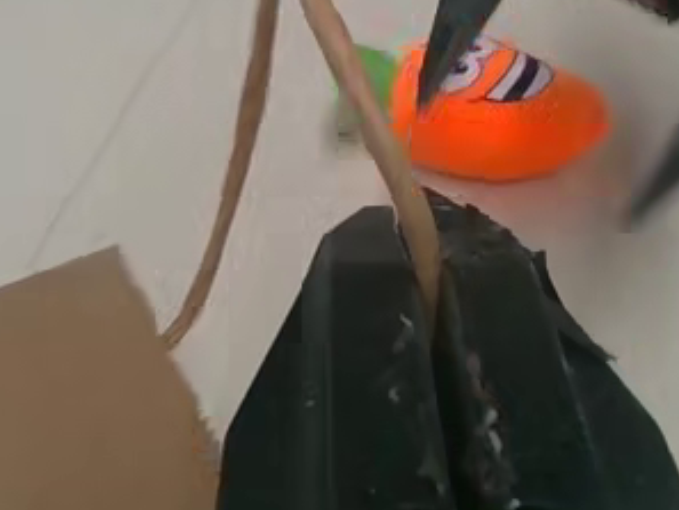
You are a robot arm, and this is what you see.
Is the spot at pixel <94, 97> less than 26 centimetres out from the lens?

Nope.

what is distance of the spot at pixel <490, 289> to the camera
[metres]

0.070

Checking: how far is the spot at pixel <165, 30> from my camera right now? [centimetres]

48.9

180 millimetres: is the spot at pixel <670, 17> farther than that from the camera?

Yep.

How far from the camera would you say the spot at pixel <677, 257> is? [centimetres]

32.5

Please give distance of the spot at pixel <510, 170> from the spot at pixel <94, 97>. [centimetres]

22.1

